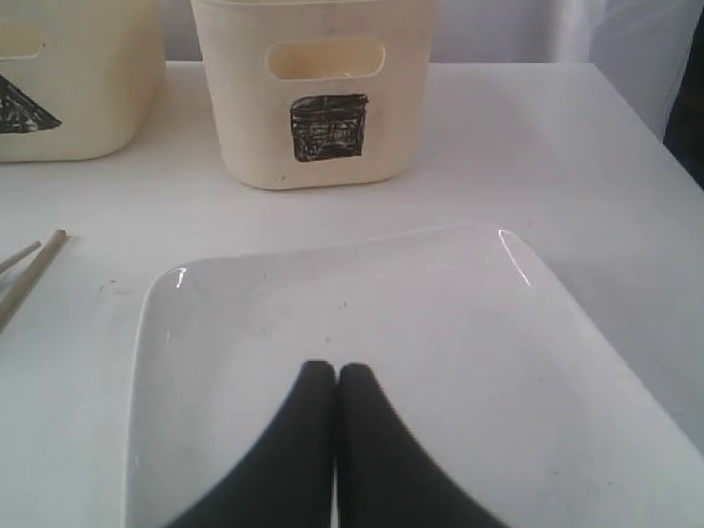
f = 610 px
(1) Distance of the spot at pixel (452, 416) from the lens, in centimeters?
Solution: 31.9 centimeters
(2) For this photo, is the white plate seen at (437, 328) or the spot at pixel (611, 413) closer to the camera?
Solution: the spot at pixel (611, 413)
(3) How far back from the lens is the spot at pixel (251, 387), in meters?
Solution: 0.334 meters
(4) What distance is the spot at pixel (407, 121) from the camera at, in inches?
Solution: 18.4 inches
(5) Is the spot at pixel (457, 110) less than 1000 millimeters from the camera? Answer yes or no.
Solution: yes
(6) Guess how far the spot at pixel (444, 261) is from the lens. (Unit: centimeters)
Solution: 41.4 centimeters
